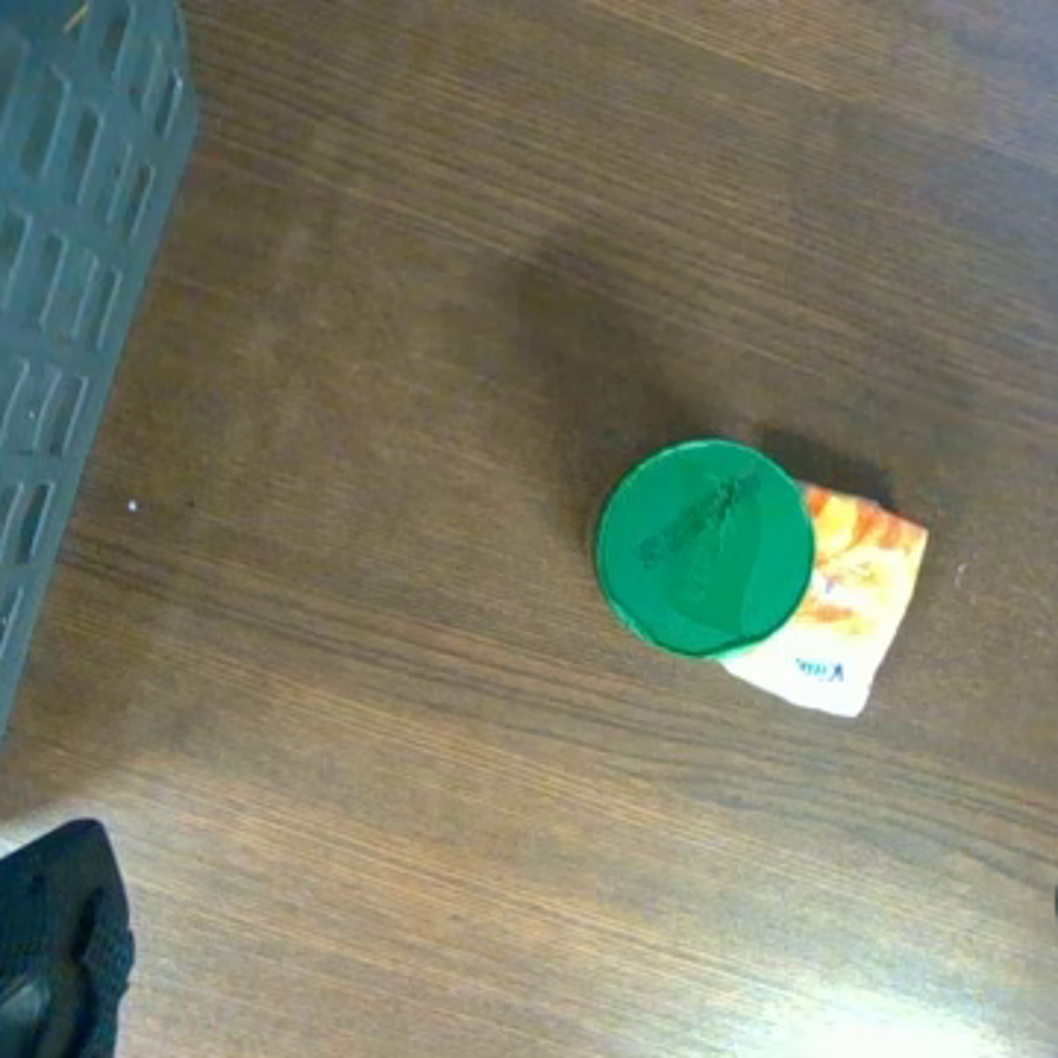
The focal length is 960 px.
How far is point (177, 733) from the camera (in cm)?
36.1
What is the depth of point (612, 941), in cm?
36.8
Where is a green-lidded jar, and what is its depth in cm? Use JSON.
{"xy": [703, 527], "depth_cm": 28.6}
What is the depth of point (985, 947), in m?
0.374
